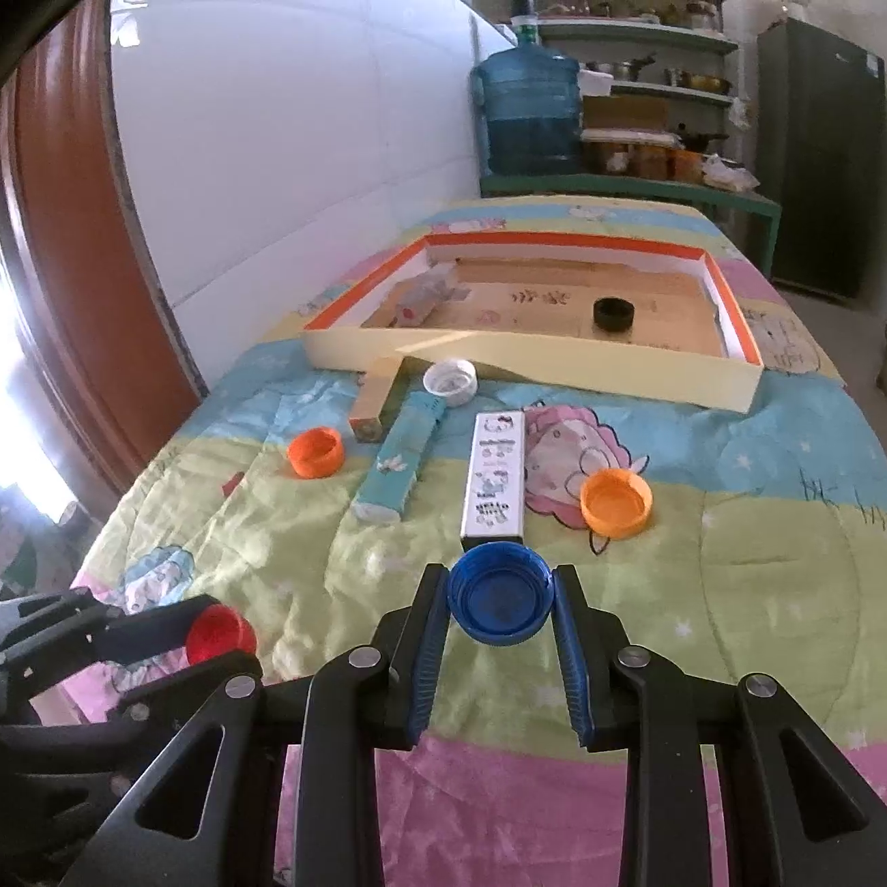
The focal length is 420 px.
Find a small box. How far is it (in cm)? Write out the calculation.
Location: (497, 457)
Endpoints: (467, 479), (523, 480)
Span in pixels = √((523 − 467)² + (480 − 479)²) = 56 px
Actual span ≈ 2.5 cm
Depth = focal length × actual span / span in pixels = 420 × 2.5 / 56 = 18.8 cm
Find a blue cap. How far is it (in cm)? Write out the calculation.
Location: (501, 583)
Endpoints: (500, 542), (500, 645)
Span in pixels = 645 − 542 = 103 px
Actual span ≈ 3.1 cm
Depth = focal length × actual span / span in pixels = 420 × 3.1 / 103 = 12.6 cm
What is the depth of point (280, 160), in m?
0.306
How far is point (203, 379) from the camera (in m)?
0.291
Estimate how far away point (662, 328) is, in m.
0.280
